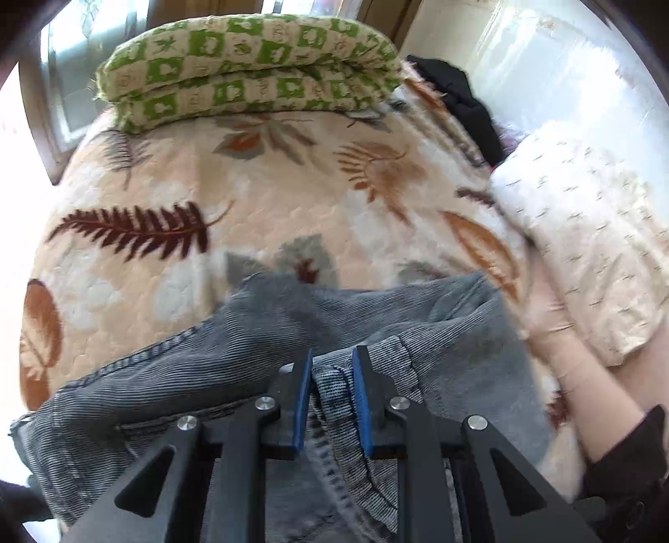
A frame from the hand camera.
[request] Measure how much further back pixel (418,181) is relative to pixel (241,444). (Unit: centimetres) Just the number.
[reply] 26.5
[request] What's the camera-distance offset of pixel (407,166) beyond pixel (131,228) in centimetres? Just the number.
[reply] 15.3
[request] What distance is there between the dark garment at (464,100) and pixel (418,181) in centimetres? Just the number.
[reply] 28.9
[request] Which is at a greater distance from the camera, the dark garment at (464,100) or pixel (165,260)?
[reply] dark garment at (464,100)
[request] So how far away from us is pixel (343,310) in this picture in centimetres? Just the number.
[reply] 18.0
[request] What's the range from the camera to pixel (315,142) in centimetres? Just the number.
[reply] 29.9
